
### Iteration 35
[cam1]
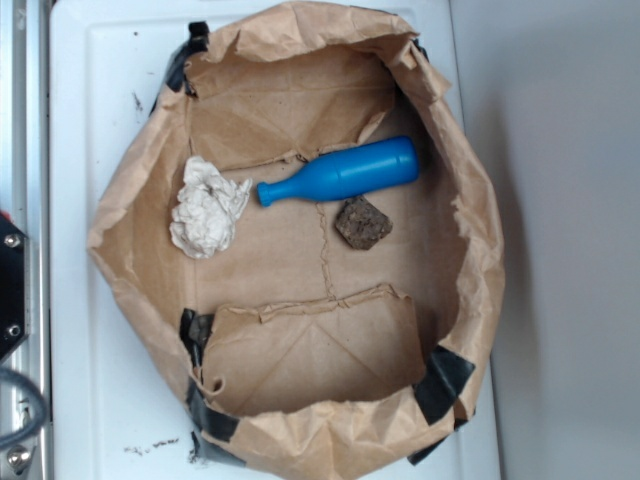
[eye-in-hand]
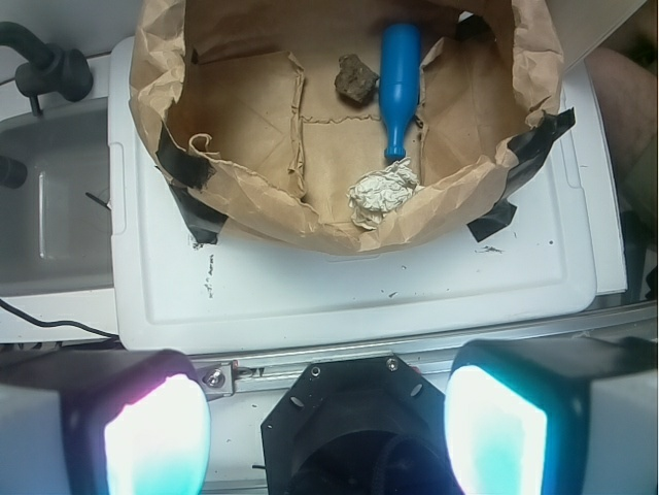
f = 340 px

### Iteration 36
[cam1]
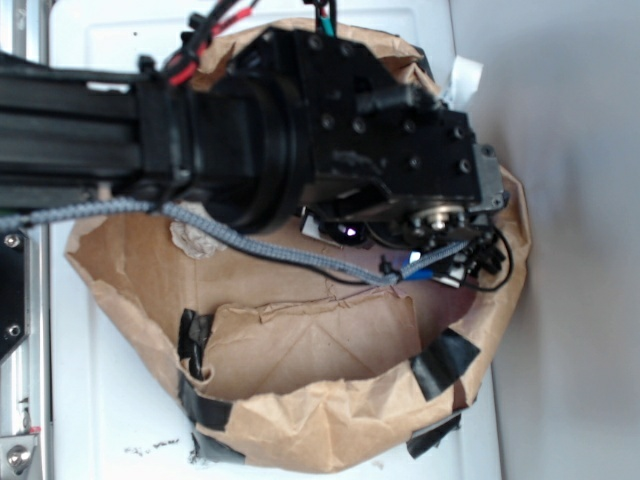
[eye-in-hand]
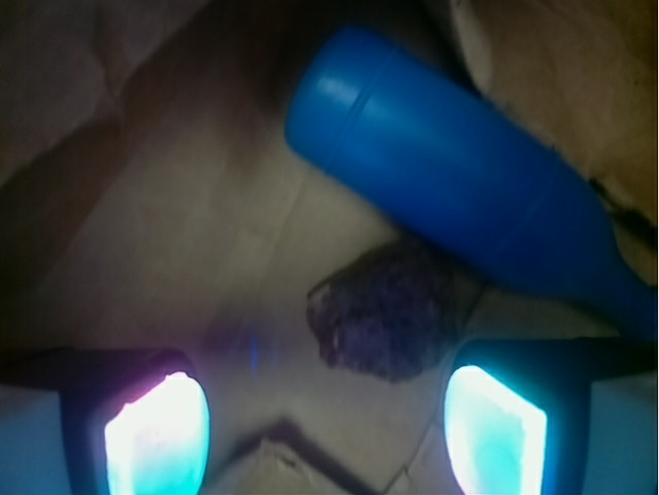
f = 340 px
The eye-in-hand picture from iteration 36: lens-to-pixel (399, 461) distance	98 mm
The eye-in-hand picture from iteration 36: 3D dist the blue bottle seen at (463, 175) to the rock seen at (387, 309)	35 mm
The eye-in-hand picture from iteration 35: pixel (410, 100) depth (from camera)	265 mm
